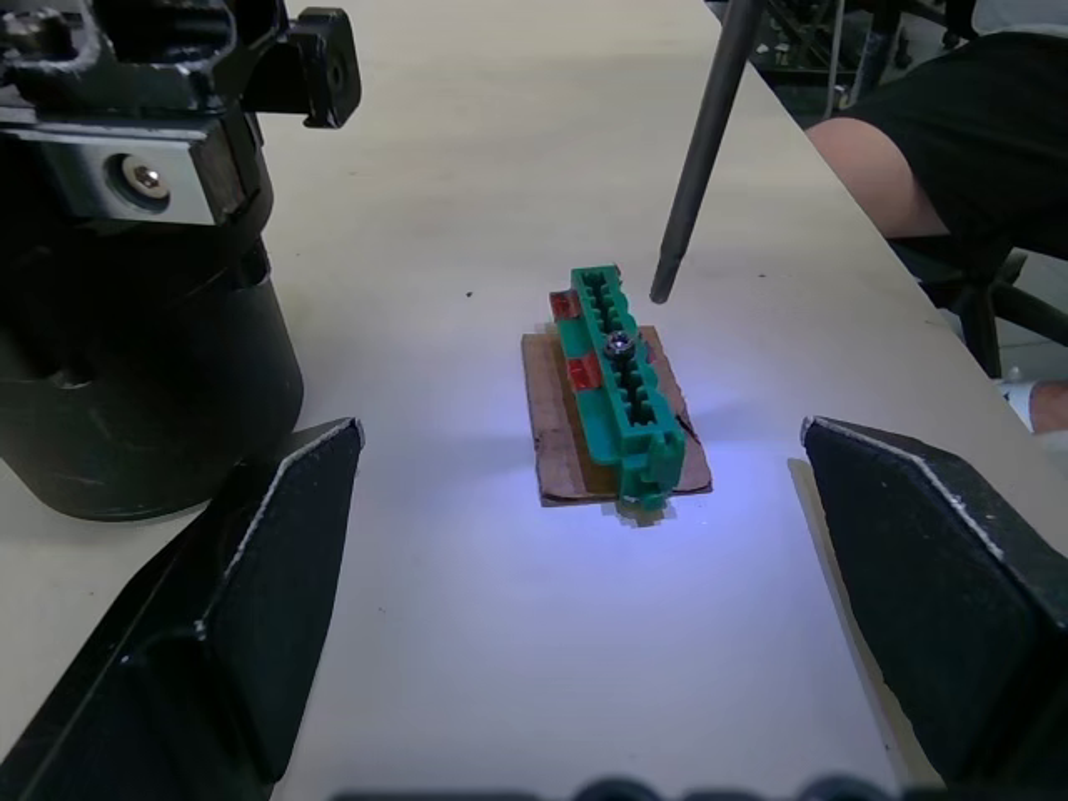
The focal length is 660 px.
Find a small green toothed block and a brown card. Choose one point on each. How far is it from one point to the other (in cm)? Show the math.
Small green toothed block: at (636, 438), depth: about 9.6 cm
Brown card: at (569, 479), depth: about 10.7 cm
Difference across the image: about 1.2 cm
Depth difference = 10.7 - 9.6 = 1.1 cm
Straight-line distance = sqrt(difference across the image^2 + depth difference^2) = sqrt(1.2^2 + 1.1^2) = 1.6 cm
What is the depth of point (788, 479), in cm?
10.8
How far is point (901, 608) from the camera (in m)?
0.075
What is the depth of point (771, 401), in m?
0.120
